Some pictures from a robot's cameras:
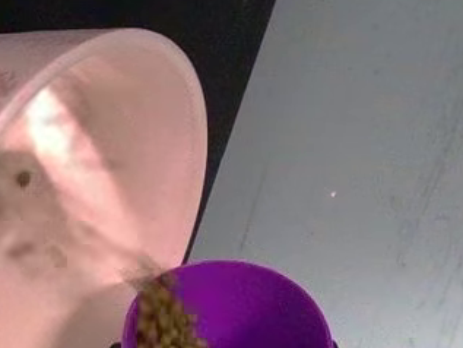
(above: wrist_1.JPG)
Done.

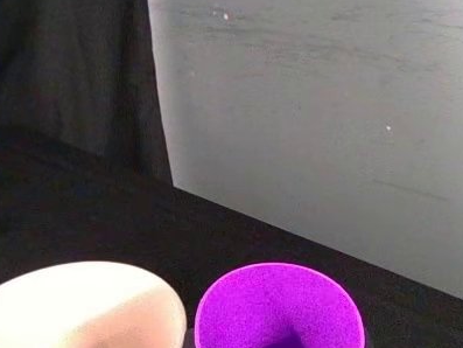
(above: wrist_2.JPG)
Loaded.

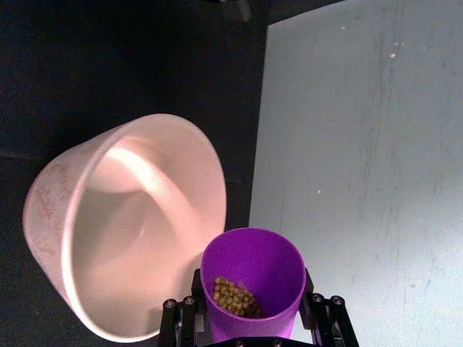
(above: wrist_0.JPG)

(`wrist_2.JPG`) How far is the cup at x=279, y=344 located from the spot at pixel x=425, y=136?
57.4 centimetres.

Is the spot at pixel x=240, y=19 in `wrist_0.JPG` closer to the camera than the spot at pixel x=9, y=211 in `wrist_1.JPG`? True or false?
False.

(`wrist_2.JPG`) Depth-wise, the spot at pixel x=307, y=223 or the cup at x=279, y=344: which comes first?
The cup at x=279, y=344.

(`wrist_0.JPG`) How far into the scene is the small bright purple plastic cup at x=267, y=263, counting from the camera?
16.6 centimetres.

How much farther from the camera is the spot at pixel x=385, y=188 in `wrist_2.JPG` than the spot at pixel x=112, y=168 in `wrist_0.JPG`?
51.9 centimetres.

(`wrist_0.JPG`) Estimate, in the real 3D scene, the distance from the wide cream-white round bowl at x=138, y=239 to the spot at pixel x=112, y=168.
6.6 centimetres.

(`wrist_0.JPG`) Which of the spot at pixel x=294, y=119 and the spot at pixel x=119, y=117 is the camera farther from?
The spot at pixel x=294, y=119.

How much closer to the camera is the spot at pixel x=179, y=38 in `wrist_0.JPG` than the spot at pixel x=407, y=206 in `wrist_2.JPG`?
42.3 centimetres.

